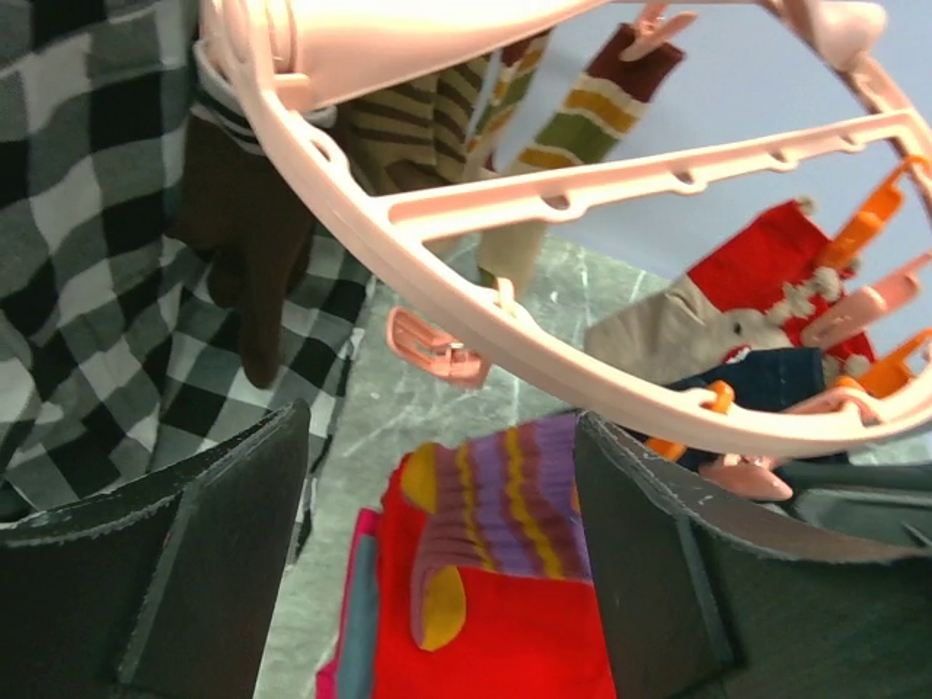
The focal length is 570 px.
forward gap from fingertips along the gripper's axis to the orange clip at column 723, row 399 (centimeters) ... 1.3
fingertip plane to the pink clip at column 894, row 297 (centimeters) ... 11.6
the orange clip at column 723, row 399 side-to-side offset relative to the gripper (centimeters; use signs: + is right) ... 8.0
